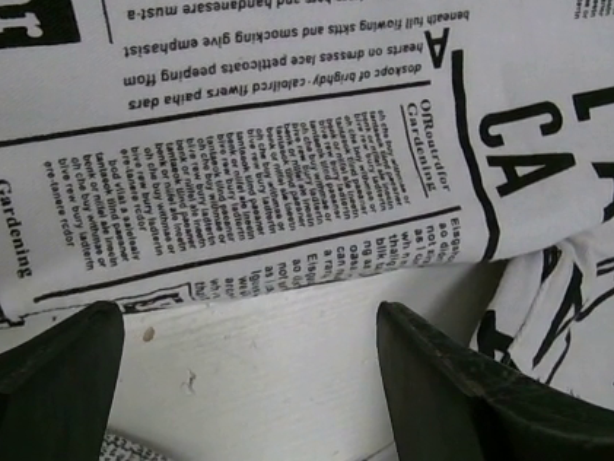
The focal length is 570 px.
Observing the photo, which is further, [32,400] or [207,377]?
[207,377]

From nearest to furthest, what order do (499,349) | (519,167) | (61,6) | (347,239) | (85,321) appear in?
(85,321) < (61,6) < (347,239) < (519,167) < (499,349)

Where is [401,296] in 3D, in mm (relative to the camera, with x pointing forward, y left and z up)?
(249, -41, -29)

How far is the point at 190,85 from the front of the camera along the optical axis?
18.2 cm

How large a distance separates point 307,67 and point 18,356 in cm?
13.8

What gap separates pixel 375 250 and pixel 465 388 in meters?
0.132

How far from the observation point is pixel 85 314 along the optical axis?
126mm

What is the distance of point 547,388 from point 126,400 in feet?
0.532

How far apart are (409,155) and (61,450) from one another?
0.529 feet

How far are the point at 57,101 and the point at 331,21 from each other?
96mm

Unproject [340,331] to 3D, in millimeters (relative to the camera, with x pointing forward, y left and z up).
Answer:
(240, -14, -43)

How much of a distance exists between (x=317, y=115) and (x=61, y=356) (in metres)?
0.129

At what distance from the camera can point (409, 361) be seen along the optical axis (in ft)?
0.370

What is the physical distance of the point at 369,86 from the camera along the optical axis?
210 millimetres

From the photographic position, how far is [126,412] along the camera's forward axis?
0.209m

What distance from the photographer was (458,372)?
0.307ft

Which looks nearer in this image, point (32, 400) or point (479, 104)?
point (32, 400)

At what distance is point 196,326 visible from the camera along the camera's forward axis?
0.695 feet

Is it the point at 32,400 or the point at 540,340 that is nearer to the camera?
the point at 32,400

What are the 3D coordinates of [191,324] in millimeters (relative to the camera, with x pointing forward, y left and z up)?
(211, 43, -35)

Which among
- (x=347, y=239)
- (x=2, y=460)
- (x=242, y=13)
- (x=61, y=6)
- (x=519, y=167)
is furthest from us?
(x=519, y=167)

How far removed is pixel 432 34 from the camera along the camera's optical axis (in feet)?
0.720

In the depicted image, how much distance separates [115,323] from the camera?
0.139 meters
